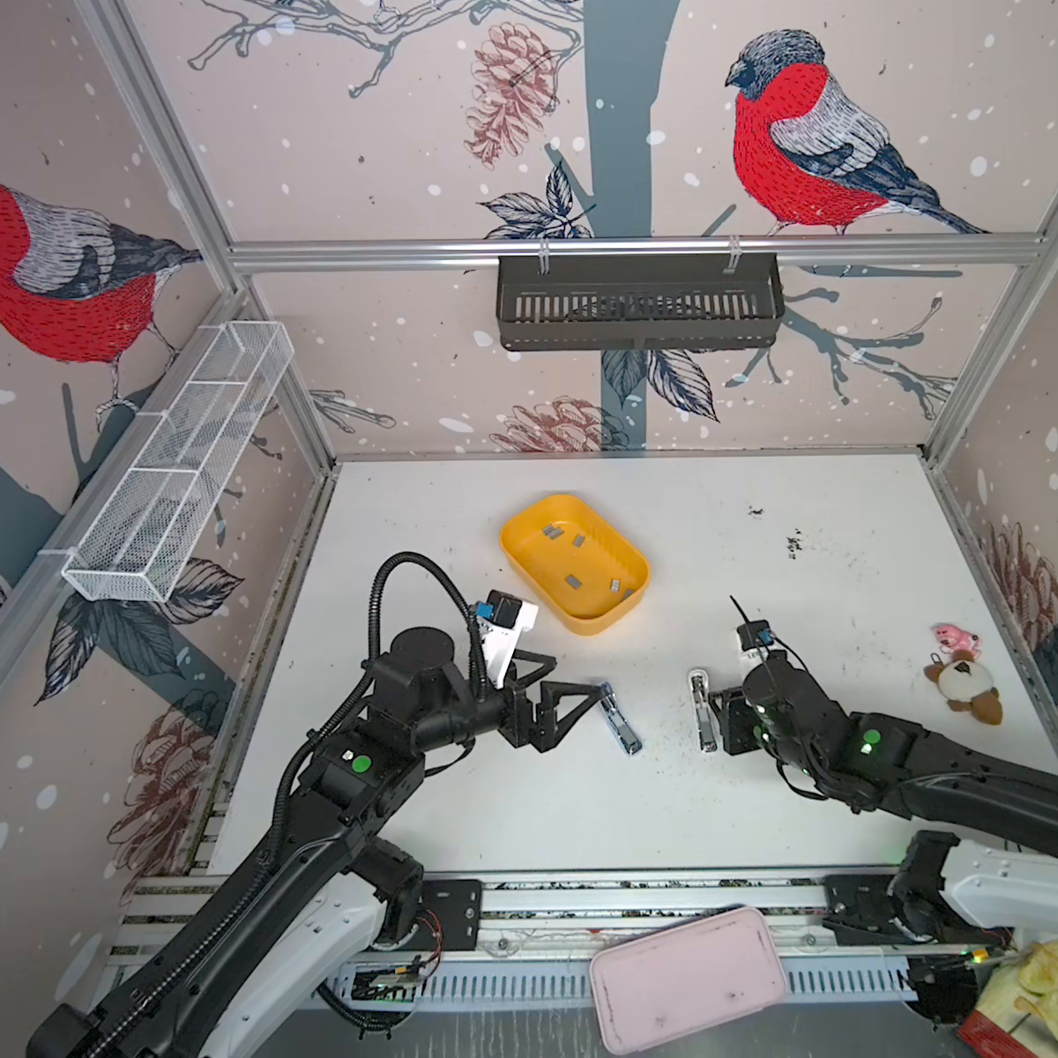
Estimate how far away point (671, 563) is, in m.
1.079
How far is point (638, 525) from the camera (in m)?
1.120
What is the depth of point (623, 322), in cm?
107.1
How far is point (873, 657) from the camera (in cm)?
96.3
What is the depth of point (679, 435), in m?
1.252
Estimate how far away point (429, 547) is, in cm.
110.6
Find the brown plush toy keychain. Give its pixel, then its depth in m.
(954, 668), 0.919 m
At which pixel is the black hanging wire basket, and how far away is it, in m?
(599, 304), 1.074 m
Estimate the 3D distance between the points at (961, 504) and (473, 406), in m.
0.932
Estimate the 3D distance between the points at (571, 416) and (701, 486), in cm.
27.9
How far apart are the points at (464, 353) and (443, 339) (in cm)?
4.5
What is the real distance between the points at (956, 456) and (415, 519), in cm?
103.0
